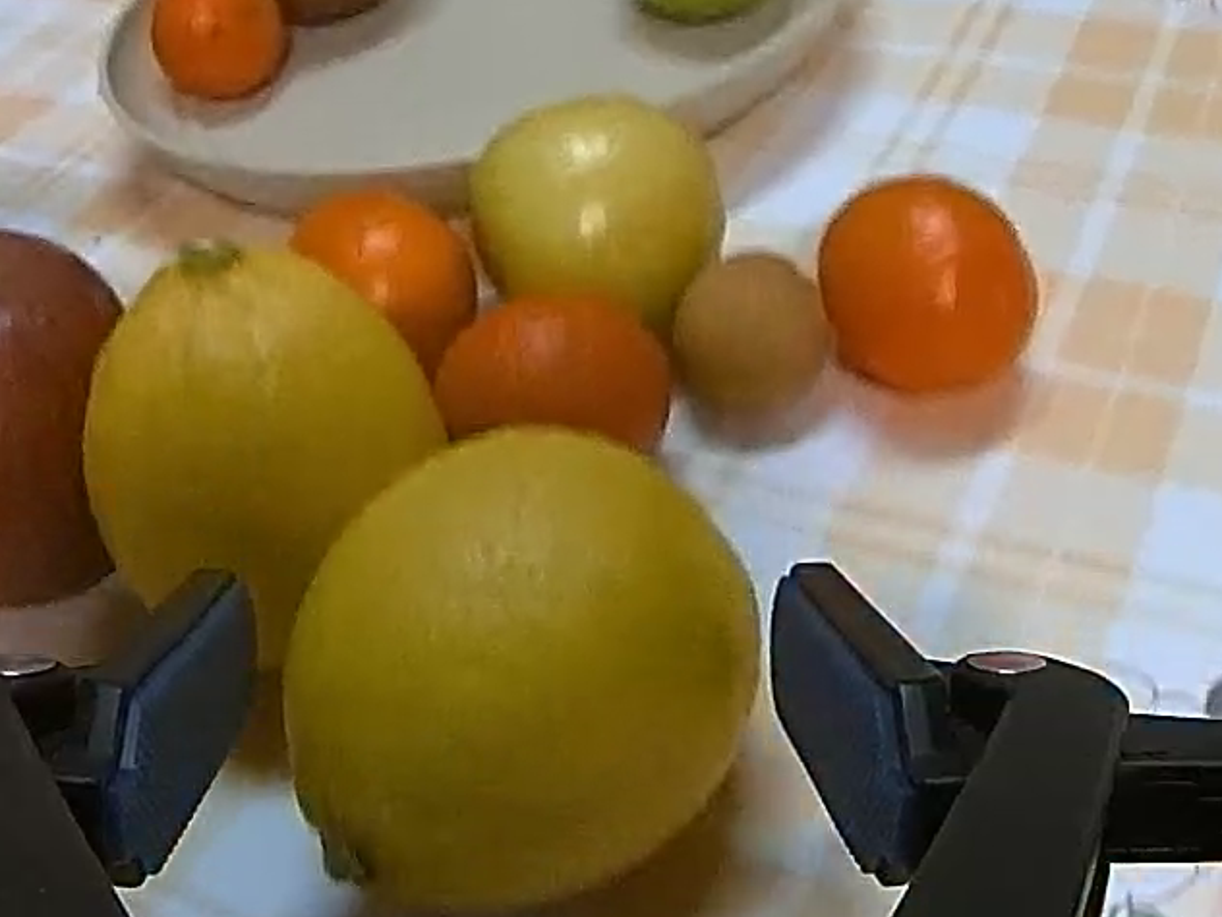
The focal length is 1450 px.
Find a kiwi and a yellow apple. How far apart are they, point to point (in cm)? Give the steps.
Kiwi: pixel (749, 327), depth ≈ 23.7 cm
Yellow apple: pixel (596, 204), depth ≈ 24.8 cm
Gap in the image plane ≈ 3.2 cm
Depth gap = 24.8 - 23.7 = 1.1 cm
Straight-line distance = sqrt(gap in the image plane^2 + depth gap^2) = sqrt(3.2^2 + 1.1^2) = 3.4 cm
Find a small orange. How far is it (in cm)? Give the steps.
Location: (215, 24)
Edge pixels: (152, 56), (280, 5)
Apparent span = sqrt((280 - 152)^2 + (56 - 5)^2) = 138 px
Physical span ≈ 3.5 cm
Depth = focal length * physical span / apparent span = 1450 * 3.5 / 138 = 36.8 cm
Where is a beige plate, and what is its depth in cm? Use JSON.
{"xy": [465, 86], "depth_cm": 35.5}
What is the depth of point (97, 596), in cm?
24.0
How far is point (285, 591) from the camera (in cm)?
19.0
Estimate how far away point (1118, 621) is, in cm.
19.4
